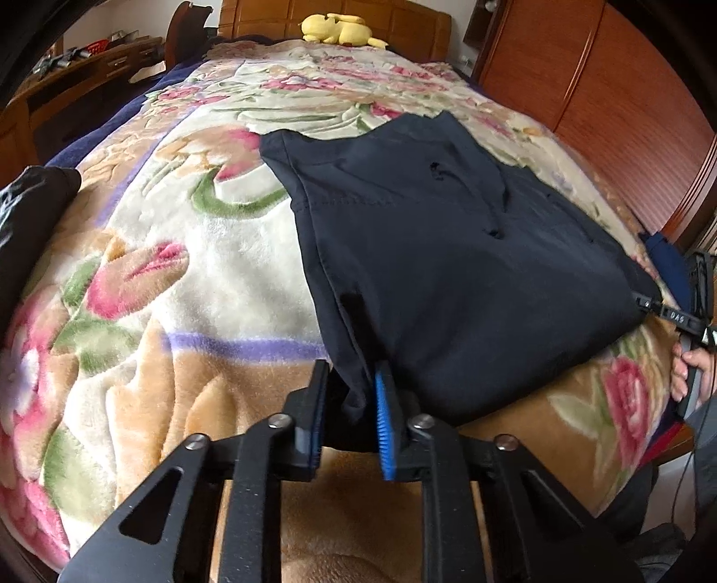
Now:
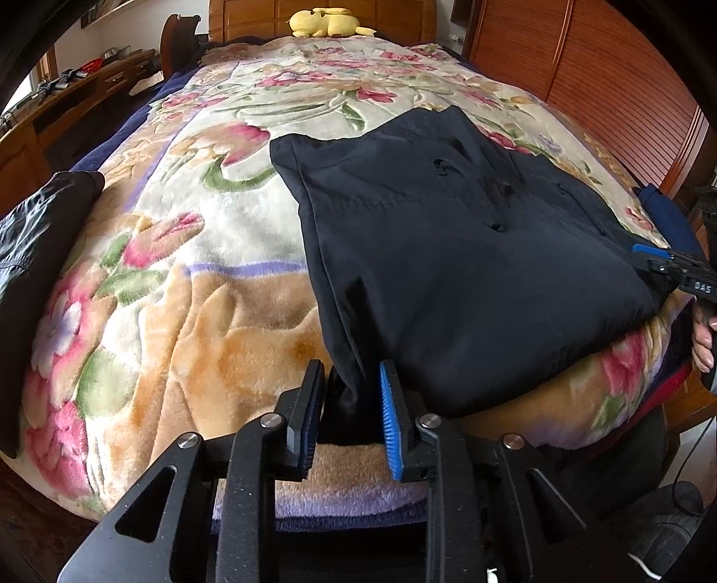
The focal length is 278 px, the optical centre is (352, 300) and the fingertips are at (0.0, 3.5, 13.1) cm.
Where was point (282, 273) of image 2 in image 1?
[298, 361]
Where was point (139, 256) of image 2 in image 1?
[106, 300]
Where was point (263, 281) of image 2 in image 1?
[273, 372]
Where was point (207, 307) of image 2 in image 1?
[199, 414]
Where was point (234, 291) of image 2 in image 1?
[233, 388]
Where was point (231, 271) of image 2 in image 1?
[226, 350]
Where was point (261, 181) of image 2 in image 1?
[263, 208]
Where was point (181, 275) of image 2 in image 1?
[159, 346]
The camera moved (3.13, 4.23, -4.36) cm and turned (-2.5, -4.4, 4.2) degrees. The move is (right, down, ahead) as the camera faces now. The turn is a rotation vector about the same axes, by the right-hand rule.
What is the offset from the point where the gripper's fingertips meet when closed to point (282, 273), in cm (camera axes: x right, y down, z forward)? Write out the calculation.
Same point in image 1: (298, 361)
Lens distortion: small
With the camera's turn undone = (298, 361) rotated by (2.5, 4.4, -4.2) degrees = (324, 351)
Disparity in y = 351 − 273 = 78 px
Pixels from centre = 351 − 300 = 51 px
Depth = (focal length × move down − pixels from centre × move ahead) ÷ disparity = (278 × 4.23 − 51 × (-4.36)) ÷ 78 = (1175.94 − (-222.36)) ÷ 78 = 1398.3 ÷ 78 = 17.9 cm
Right of the camera = (x − centre x) × depth ÷ focal length = (282 − 352) × 17.9 ÷ 278 = -4.5 cm
Down from the camera = (y − centre y) × depth ÷ focal length = (273 − 300) × 17.9 ÷ 278 = -1.7 cm
Offset = (right, down, depth) − fingertips = (-4.5, -1.7, 17.9) − (0.0, 3.5, 13.1) = (-4.5, -5.2, 4.8) cm
Between the fingers? no
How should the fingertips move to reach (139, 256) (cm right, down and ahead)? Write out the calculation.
Same point in image 1: (106, 300)
Lens distortion: too large to triangulate
Depth ≈ 18.0 cm
Right of the camera ≈ -17.8 cm
Down from the camera ≈ -3.7 cm
Offset = (right, down, depth) − fingertips = (-17.8, -3.7, 18.0) − (0.0, 3.5, 13.1) = (-17.8, -7.2, 4.9) cm
Between the fingers? no
